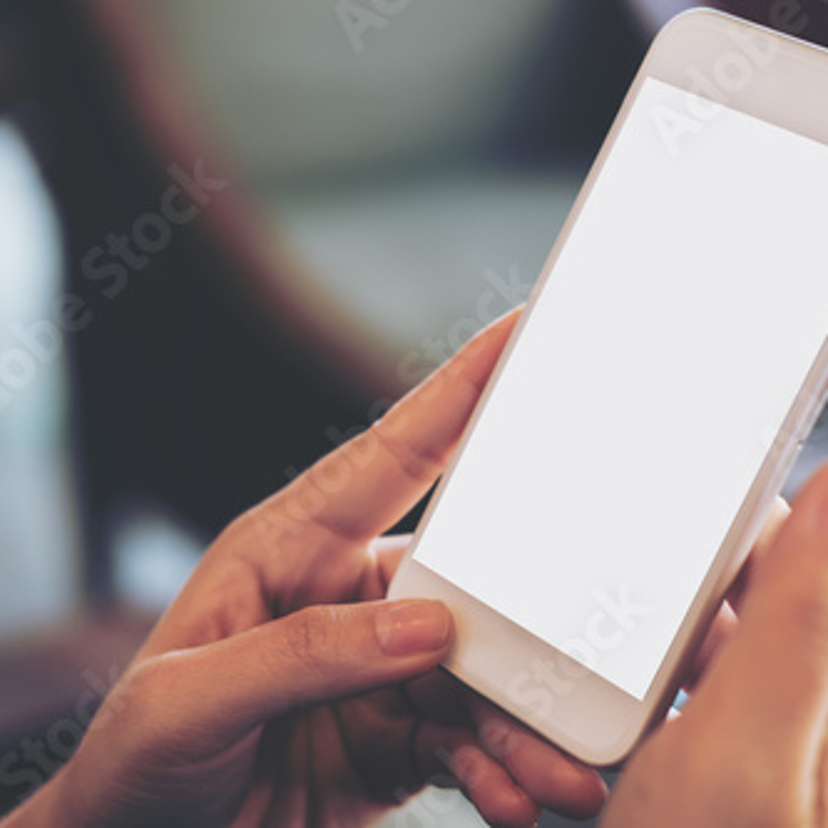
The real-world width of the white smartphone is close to 2.2 in.
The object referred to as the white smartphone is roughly 5.2 in long.
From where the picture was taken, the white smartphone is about 10.3 in away.
